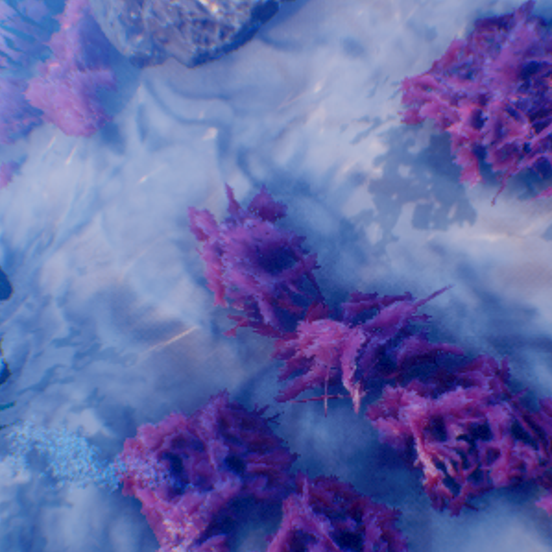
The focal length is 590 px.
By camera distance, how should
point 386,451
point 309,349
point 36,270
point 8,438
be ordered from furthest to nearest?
point 36,270, point 8,438, point 309,349, point 386,451

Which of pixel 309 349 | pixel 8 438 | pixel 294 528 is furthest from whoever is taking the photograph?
pixel 8 438

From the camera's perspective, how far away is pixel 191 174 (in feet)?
23.7

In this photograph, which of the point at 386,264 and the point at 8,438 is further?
the point at 8,438

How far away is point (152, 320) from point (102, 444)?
1.34 meters

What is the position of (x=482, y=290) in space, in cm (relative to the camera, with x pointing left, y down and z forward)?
(-175, 13, 480)

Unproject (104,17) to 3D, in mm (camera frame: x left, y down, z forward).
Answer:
(2295, -3515, 8943)

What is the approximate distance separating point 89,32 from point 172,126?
2.49 metres

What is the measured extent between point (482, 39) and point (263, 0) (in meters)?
2.62

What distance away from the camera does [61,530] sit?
511 cm

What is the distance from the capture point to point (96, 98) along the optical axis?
8.53 meters

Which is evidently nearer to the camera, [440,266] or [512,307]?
[512,307]

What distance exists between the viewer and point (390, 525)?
157 inches

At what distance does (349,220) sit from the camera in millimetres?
5737

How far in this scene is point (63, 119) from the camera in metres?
8.54

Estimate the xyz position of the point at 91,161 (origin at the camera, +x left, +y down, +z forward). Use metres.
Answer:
(2.35, -1.45, 8.29)

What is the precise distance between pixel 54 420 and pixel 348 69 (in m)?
4.75

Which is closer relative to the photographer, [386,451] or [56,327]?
[386,451]

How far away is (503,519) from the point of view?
387 cm

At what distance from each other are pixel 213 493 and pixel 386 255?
2548mm

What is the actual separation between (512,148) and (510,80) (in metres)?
0.58

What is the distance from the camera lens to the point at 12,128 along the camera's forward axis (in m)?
9.77

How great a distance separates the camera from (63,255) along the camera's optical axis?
759cm
